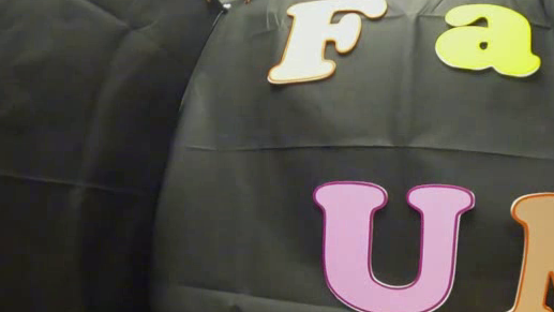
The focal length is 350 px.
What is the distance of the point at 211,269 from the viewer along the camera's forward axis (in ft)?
2.35

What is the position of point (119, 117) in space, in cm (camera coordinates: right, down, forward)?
(-34.4, -11.0, 67.4)

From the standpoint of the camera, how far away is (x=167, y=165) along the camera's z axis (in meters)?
0.83

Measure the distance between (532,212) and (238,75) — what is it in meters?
0.73

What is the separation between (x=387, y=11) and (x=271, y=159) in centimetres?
47.9

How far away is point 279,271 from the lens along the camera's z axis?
64.2cm

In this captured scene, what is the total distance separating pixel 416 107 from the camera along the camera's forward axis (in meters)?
0.61

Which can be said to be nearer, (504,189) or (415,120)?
(504,189)

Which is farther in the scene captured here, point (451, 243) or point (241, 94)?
point (241, 94)

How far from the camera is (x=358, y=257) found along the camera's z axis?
1.882 feet

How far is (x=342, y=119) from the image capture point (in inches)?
26.26

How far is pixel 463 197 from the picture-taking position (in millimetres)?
515

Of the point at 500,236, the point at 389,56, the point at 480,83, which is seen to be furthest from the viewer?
the point at 389,56

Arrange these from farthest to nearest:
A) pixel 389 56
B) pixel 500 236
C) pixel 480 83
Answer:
pixel 389 56, pixel 480 83, pixel 500 236

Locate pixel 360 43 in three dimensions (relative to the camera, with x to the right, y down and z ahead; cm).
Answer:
(16.4, -29.3, 71.6)

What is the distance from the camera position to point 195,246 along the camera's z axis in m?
0.75

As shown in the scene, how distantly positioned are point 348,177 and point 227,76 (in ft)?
1.46

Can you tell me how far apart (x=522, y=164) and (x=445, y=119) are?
0.17 meters

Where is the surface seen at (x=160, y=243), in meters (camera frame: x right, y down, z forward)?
(-0.297, 0.219, 0.778)

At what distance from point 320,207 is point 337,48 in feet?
1.34

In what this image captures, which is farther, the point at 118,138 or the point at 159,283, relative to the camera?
the point at 159,283

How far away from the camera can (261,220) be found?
68.6 centimetres

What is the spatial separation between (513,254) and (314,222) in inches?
14.90
